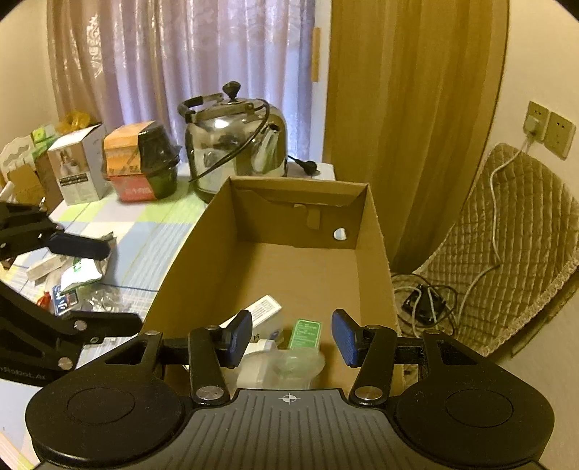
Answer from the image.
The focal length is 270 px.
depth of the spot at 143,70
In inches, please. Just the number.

44.4

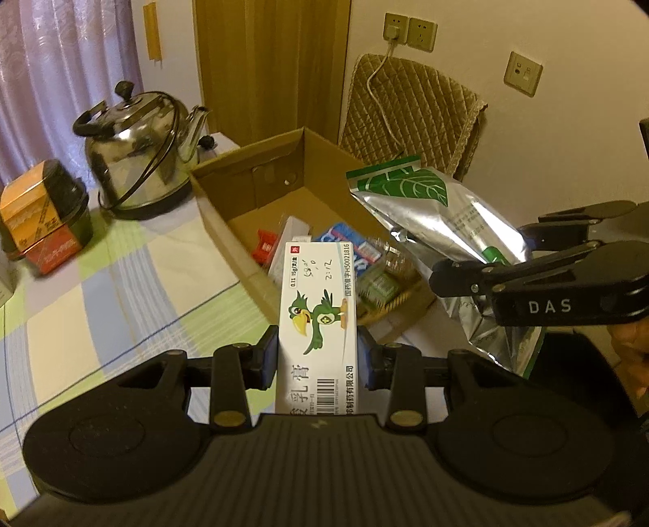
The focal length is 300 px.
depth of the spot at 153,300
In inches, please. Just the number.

15.9

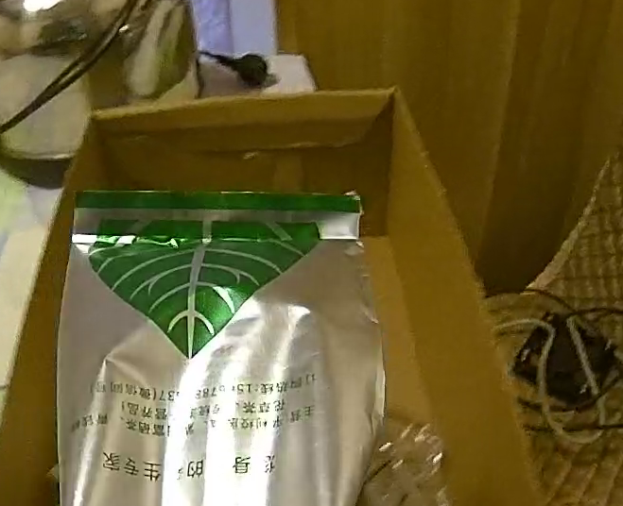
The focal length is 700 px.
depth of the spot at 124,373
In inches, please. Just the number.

5.1

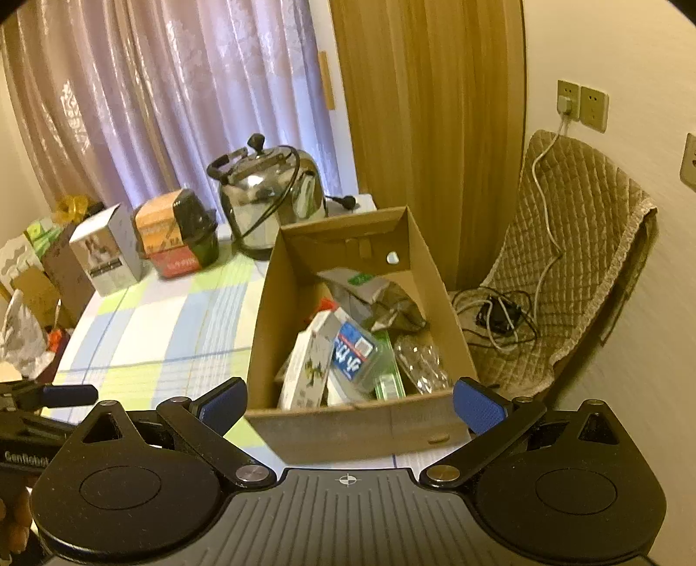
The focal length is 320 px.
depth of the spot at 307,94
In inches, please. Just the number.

51.9

